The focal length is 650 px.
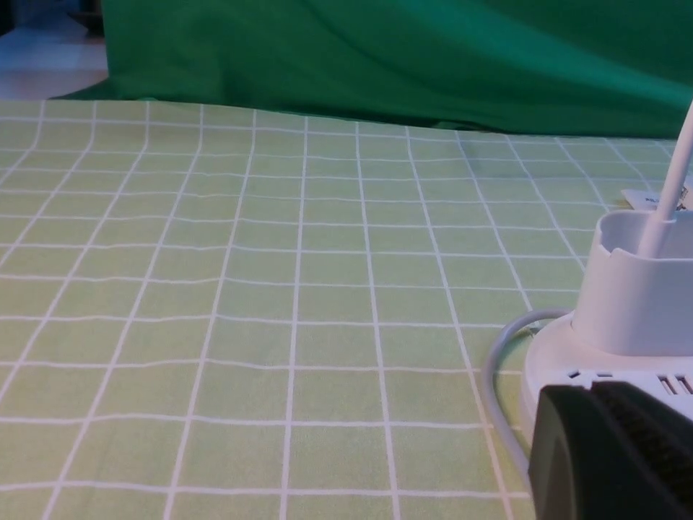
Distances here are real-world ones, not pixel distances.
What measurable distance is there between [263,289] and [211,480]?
144 millimetres

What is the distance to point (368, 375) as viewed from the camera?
0.34 m

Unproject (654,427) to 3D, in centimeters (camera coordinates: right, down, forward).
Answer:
(4.7, 2.6, 10.0)

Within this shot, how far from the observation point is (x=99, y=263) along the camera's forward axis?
0.42 meters

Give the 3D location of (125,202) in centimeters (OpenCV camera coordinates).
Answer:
(-16.7, -4.3, 49.2)

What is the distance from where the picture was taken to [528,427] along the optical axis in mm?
308

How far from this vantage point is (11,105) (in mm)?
621

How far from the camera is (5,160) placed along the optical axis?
21.38 inches

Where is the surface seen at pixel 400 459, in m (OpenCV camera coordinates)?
(0.025, 0.091, 0.298)

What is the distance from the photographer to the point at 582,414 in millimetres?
104

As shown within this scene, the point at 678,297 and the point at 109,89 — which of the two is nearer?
the point at 678,297

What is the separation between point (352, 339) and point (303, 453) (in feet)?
0.28

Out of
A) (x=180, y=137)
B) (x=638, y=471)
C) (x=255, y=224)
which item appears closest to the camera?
(x=638, y=471)

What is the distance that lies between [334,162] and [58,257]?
23.9 cm

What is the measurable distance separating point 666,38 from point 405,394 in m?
0.45

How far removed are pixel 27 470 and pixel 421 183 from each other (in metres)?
0.36

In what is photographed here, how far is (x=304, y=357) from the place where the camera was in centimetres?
35.3

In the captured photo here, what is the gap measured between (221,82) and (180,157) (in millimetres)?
108

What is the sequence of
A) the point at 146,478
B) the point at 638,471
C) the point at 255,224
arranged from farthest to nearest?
the point at 255,224 > the point at 146,478 > the point at 638,471

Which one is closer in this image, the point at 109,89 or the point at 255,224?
the point at 255,224

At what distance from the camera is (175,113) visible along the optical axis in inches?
24.33

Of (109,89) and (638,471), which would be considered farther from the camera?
(109,89)

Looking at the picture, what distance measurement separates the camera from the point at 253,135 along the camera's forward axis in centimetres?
60.0
